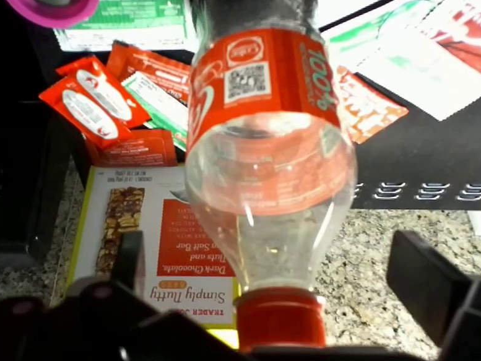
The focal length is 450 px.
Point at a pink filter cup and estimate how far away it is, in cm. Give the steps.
Pixel: (56, 3)
Edge pixels: (9, 4), (97, 4)
Span in pixels = 97 - 9 = 88 px
Physical span: about 4.7 cm
Distance from the camera = focal length * physical span / span in pixels = 450 * 4.7 / 88 = 24.0 cm
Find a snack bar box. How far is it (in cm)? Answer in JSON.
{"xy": [135, 200], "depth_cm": 39.7}
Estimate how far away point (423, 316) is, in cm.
13.8
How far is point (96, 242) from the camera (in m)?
0.377
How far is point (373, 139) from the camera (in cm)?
37.9
